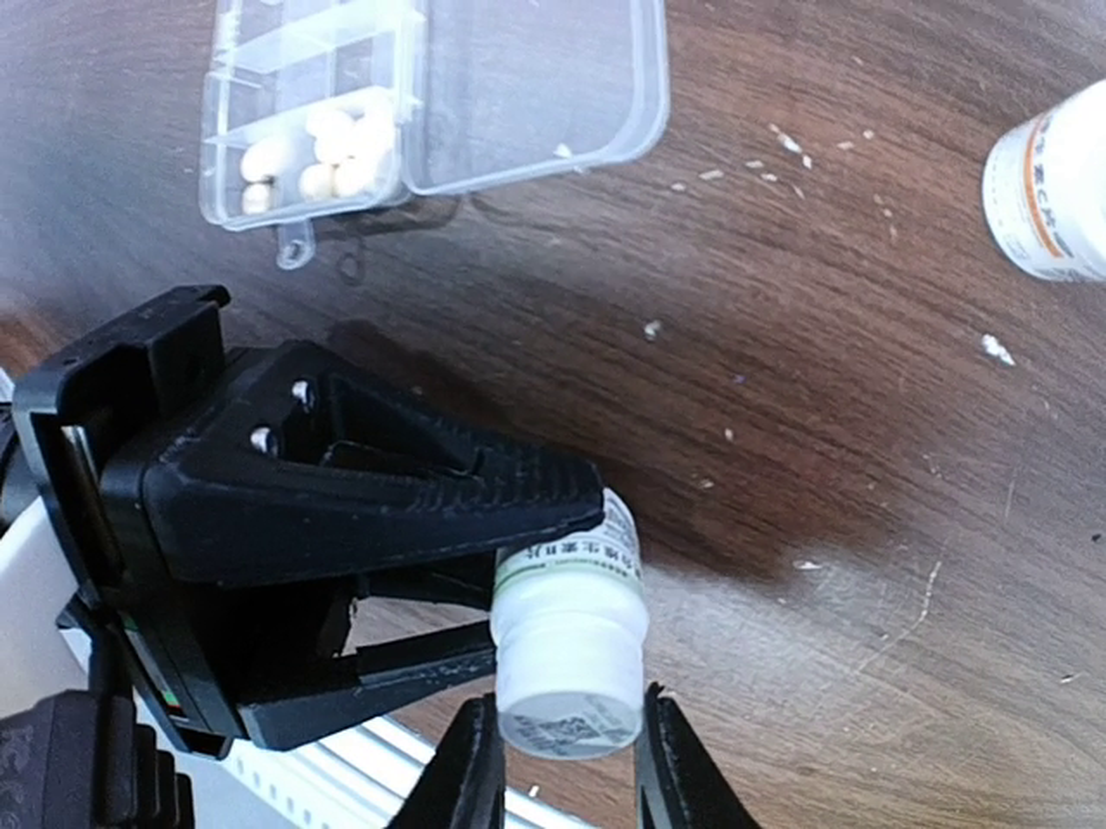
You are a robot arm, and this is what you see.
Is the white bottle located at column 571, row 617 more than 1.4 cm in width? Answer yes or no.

Yes

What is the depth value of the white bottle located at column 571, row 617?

About 9.1 cm

